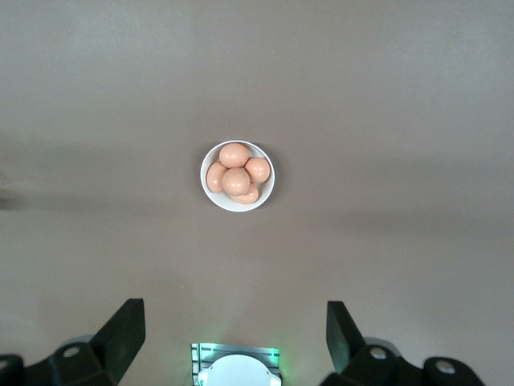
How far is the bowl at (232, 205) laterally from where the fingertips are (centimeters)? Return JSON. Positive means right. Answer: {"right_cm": -3.1}
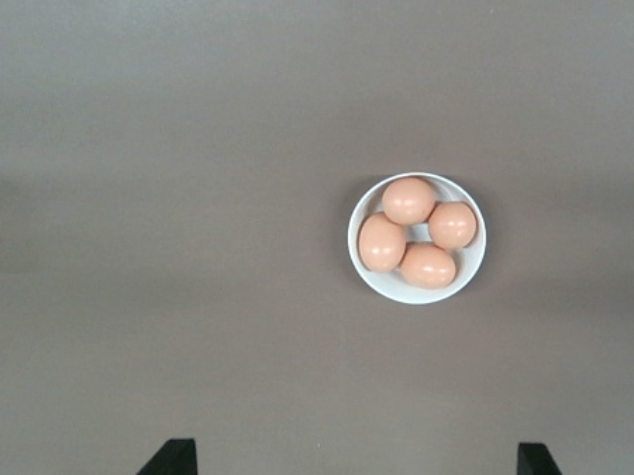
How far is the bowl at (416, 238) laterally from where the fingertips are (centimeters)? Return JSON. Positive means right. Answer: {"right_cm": 3.1}
